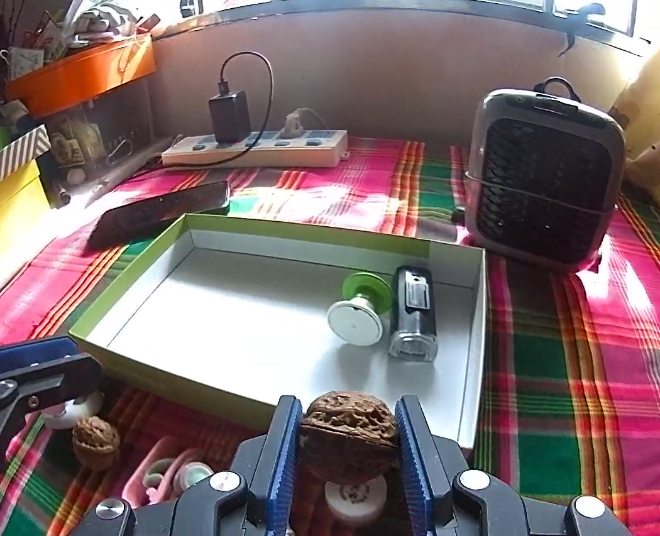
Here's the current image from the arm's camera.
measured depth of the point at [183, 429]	19 centimetres
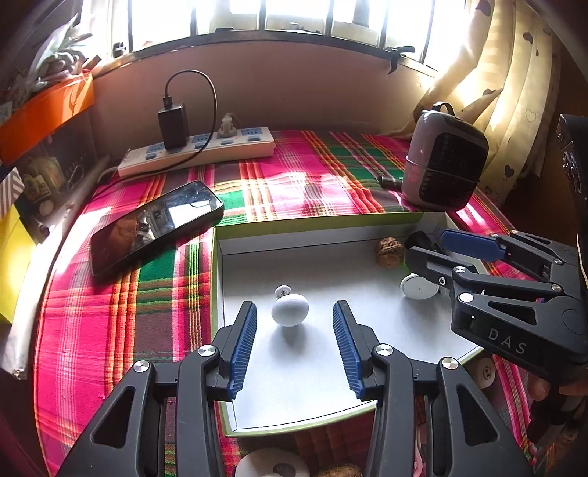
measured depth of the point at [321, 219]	19 centimetres
